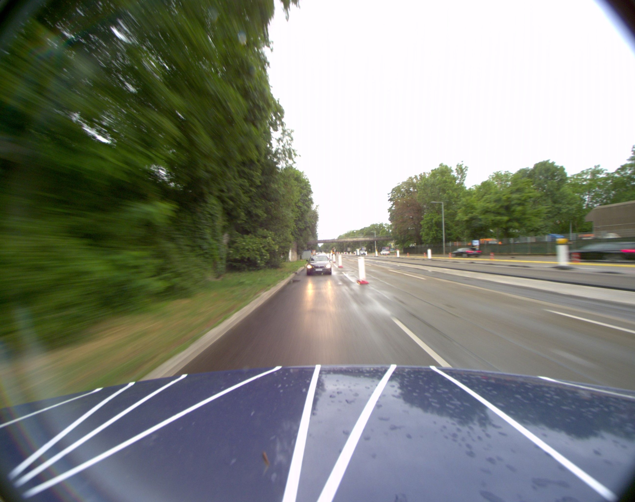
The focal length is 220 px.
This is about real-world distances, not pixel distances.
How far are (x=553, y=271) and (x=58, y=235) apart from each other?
54.2 ft

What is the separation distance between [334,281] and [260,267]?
686cm

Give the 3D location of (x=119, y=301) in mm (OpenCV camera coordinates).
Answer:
(-4811, 1160, 5374)

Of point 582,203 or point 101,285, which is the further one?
point 582,203

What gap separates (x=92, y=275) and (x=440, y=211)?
189 ft

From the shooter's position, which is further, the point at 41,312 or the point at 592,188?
the point at 592,188

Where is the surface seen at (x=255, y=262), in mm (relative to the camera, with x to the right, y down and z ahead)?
(-4397, 603, 15388)

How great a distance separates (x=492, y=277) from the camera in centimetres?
987

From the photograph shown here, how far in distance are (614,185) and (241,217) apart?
10076 cm

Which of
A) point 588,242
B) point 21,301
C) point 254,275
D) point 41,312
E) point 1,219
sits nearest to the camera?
point 21,301

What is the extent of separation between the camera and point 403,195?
64.8 m

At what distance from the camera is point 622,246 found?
1510 cm

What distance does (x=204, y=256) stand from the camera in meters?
10.5

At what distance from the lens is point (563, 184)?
57169mm

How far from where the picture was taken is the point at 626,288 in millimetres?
6535

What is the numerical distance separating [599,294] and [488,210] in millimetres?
33111

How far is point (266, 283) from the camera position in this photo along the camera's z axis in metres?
10.8

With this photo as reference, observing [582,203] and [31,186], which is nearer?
[31,186]

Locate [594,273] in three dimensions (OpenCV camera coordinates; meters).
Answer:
(10.79, 0.80, 8.71)

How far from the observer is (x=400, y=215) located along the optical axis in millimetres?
65352

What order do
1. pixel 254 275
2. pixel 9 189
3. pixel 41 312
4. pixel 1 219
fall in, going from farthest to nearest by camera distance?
pixel 254 275
pixel 9 189
pixel 1 219
pixel 41 312

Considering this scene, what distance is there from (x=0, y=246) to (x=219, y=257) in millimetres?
8848

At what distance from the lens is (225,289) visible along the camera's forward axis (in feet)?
31.1
